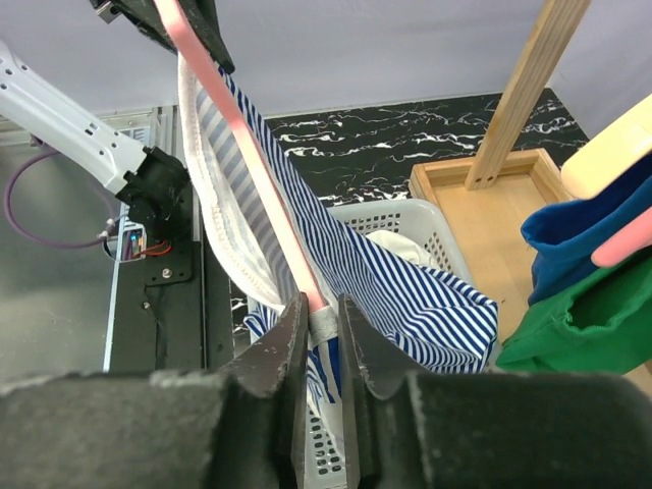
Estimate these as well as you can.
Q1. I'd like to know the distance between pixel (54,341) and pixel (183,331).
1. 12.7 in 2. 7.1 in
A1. 2.

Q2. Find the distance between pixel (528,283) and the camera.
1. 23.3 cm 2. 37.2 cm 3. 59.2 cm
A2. 3.

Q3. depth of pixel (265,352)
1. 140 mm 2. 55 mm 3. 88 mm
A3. 3.

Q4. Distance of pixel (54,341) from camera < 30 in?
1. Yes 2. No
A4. 1.

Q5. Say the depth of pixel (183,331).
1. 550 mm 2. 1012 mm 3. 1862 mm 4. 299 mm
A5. 1.

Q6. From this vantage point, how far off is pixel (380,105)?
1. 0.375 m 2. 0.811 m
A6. 2.

